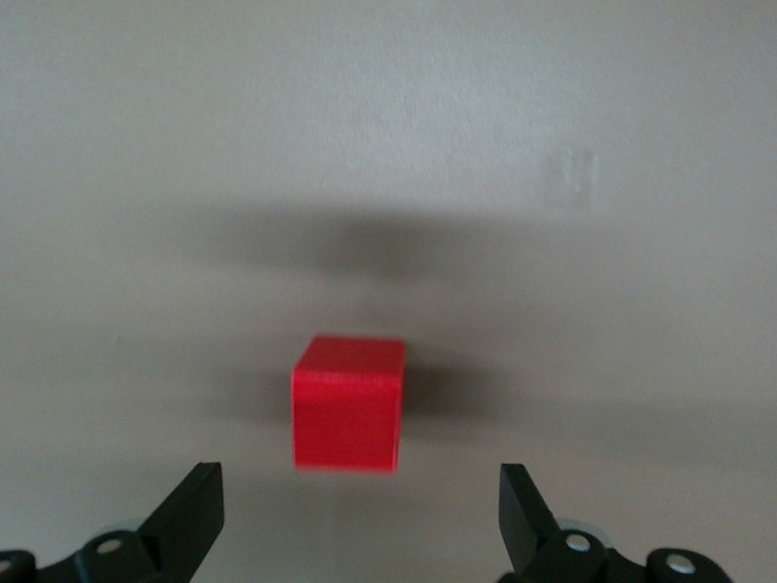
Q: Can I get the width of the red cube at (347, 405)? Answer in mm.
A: Roughly 50 mm
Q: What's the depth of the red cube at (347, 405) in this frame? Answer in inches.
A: Roughly 8.3 in
